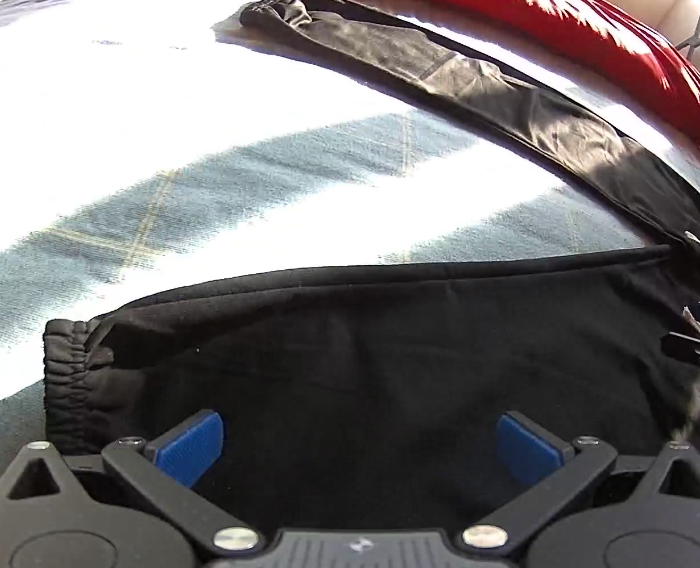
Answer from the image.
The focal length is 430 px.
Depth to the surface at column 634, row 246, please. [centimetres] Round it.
30
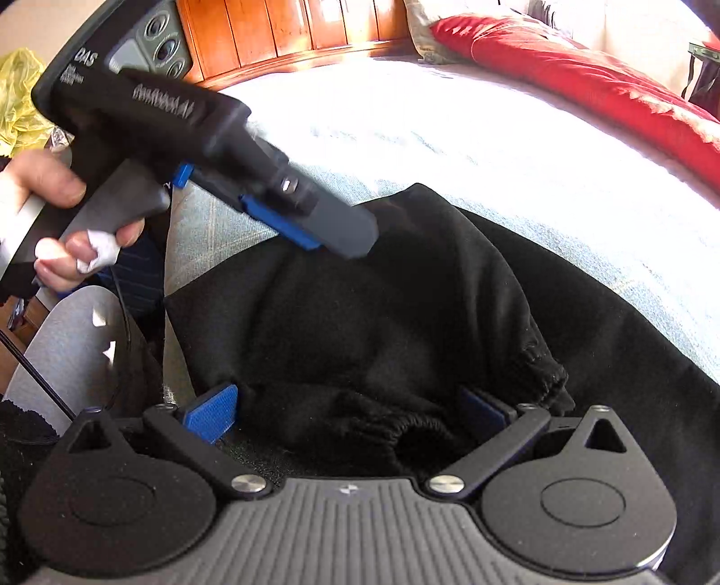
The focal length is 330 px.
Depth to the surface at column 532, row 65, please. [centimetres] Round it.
55
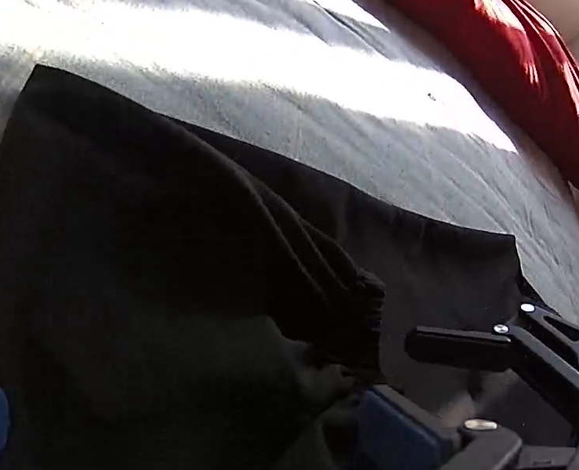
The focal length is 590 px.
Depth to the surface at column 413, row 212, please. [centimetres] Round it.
40
